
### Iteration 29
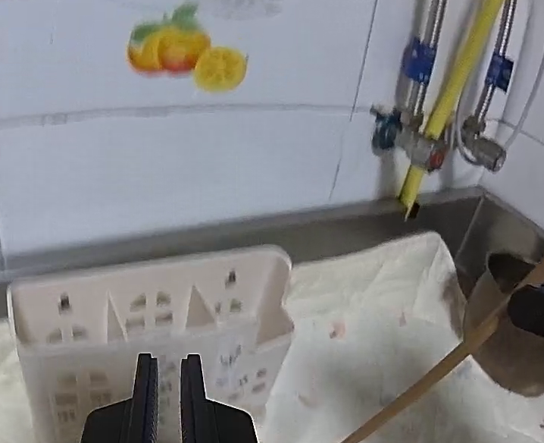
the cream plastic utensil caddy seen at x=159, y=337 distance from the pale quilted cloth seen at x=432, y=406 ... 321 millimetres

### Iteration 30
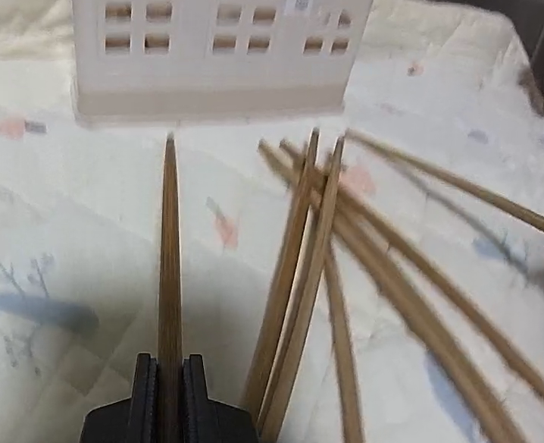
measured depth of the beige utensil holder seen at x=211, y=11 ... 241 millimetres
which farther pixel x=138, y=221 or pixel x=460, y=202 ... pixel x=460, y=202
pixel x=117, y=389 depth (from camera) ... 155 millimetres
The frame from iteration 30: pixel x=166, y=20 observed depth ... 235 millimetres
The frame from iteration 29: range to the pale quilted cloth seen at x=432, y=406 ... 434 millimetres
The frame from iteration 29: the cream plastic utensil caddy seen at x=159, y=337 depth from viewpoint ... 249 millimetres
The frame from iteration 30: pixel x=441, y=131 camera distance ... 360 millimetres
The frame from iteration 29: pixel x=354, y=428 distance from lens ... 393 millimetres
